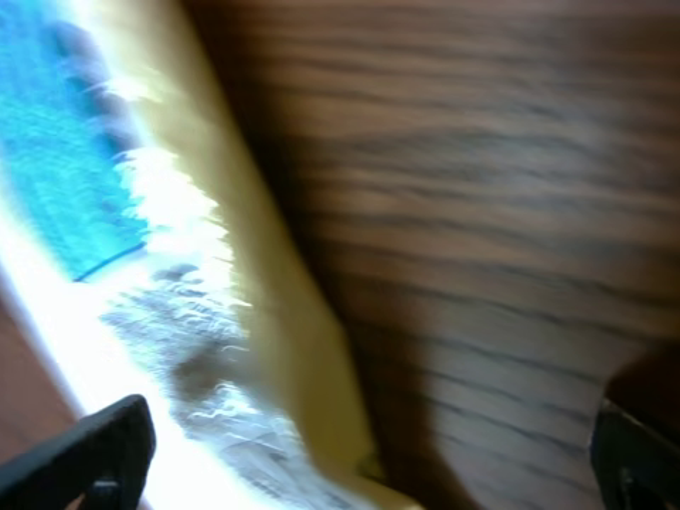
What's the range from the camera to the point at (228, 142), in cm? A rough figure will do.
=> Somewhere near 11 centimetres.
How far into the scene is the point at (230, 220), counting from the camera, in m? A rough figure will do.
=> Roughly 0.11 metres from the viewpoint.
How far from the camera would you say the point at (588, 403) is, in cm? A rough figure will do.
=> Maybe 9 centimetres.
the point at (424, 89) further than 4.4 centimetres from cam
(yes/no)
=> yes
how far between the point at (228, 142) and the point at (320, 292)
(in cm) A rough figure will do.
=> It comes to 4 centimetres.
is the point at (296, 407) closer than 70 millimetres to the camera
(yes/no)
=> no
